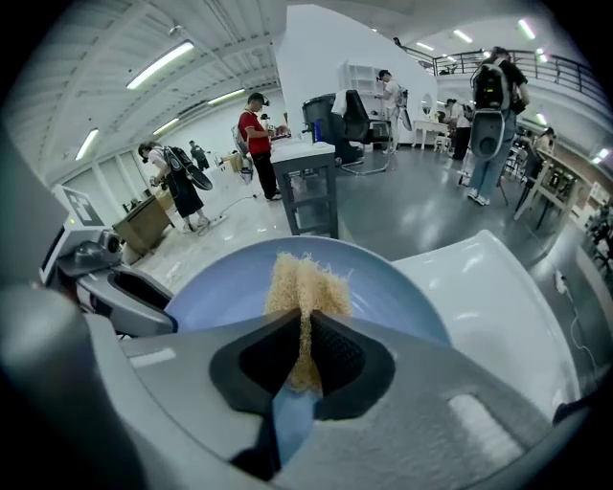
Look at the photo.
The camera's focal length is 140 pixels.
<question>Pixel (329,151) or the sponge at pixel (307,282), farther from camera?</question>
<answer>Pixel (329,151) lies farther out.</answer>
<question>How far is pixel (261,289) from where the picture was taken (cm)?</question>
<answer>Pixel (261,289) sits about 15.1 centimeters away.</answer>
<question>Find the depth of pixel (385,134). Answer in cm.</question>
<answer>Around 135.2 centimeters.</answer>
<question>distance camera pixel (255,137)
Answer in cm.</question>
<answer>Pixel (255,137) sits about 134.2 centimeters away.</answer>
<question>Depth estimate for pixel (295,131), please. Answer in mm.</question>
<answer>Roughly 2076 millimeters.</answer>
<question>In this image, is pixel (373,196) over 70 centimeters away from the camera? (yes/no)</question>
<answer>Yes.</answer>
